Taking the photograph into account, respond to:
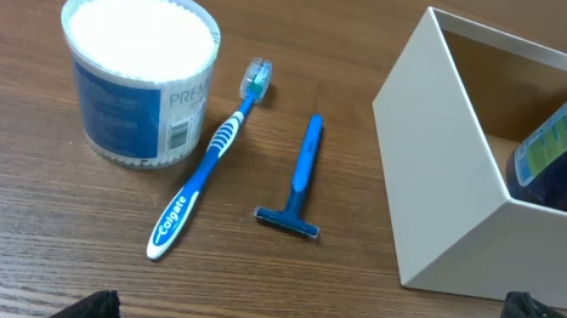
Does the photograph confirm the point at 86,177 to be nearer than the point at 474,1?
Yes

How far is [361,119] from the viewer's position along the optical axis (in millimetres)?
350

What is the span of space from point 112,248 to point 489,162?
20.3 centimetres

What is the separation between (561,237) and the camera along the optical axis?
19.4 cm

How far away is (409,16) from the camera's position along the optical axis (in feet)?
1.716

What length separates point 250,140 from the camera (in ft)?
0.975

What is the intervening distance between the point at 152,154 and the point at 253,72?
111 millimetres

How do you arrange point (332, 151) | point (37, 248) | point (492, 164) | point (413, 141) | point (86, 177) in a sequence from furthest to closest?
point (332, 151) → point (413, 141) → point (86, 177) → point (37, 248) → point (492, 164)

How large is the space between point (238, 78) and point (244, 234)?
0.493 ft

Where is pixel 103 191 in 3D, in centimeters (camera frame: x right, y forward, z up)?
(-10.5, 23.9, -1.9)

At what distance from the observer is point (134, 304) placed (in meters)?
0.202

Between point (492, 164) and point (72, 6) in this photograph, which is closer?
point (492, 164)

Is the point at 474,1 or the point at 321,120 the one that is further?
the point at 474,1

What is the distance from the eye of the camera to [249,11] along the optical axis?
0.415 m

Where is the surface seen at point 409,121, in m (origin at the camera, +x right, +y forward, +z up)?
(0.093, 0.284, 0.027)

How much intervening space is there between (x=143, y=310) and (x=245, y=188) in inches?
3.86

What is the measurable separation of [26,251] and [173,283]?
0.241ft

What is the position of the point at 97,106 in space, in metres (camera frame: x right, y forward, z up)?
(-0.098, 0.217, 0.028)

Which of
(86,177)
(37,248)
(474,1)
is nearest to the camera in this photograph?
(37,248)

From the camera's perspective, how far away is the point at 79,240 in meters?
0.216

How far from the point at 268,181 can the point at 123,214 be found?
94 millimetres

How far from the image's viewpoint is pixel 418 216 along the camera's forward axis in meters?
0.246

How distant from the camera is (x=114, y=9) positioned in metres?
0.221
